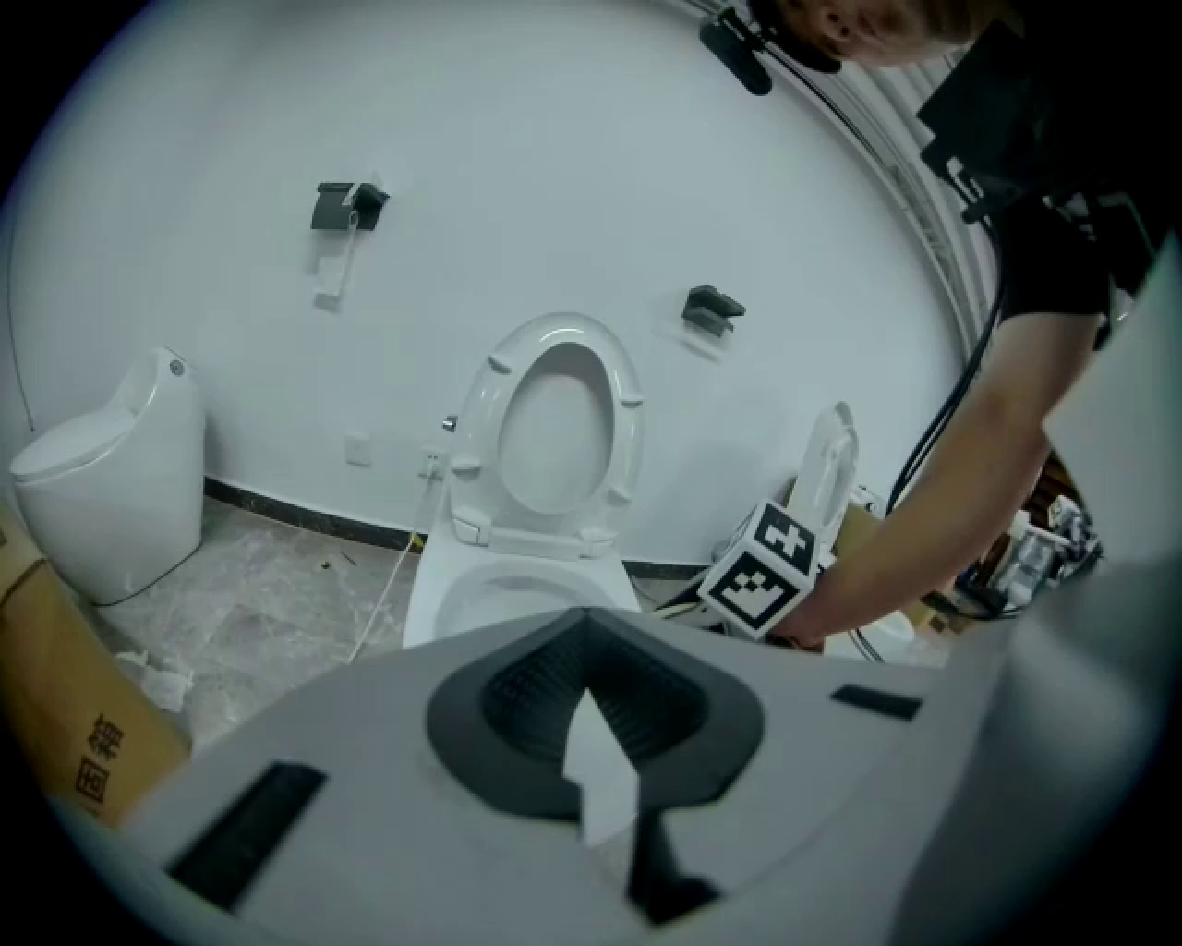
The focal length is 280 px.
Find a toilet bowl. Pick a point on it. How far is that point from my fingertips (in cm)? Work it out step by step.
Where the fingertips would meet: at (608, 601), depth ~ 11.0 cm
Toilet bowl: at (543, 468), depth ~ 55.0 cm
Ahead = object depth - fingertip depth = 55.0 - 11.0 = 44.0 cm
Right of the fingertips ~ -9.8 cm
Down from the fingertips ~ -6.3 cm
Total distance = sqrt(ahead**2 + right**2 + down**2) = sqrt(44.0**2 + (-9.8)**2 + (-6.3)**2) = 45.5 cm
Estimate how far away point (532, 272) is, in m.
0.676
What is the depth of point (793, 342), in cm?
94.0
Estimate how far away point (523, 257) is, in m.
0.654
